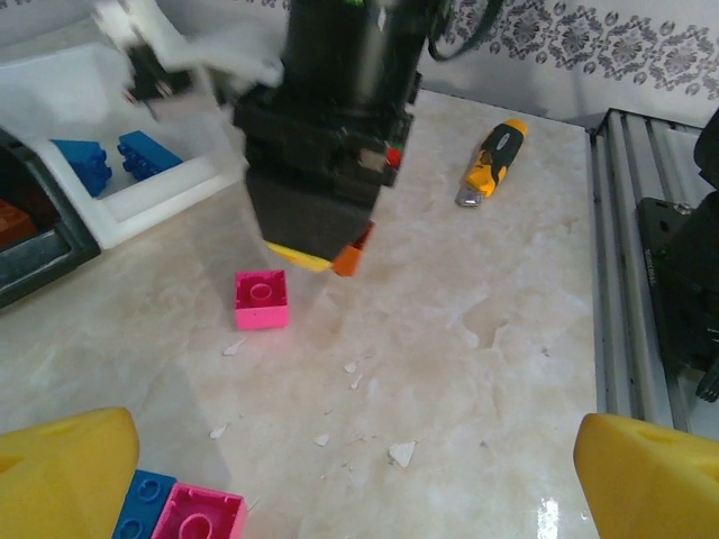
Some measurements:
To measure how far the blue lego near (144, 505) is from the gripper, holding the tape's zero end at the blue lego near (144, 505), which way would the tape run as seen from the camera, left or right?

Right.

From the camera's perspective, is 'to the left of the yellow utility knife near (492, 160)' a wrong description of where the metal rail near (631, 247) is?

Yes.

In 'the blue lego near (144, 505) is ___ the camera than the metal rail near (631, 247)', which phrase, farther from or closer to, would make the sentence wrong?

Farther from.

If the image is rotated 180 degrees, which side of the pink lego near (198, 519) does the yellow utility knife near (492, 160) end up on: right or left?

Left.

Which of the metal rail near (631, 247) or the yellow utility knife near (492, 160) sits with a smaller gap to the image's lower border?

The metal rail.

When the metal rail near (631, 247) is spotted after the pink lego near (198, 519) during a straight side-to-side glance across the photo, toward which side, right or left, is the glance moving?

Right.

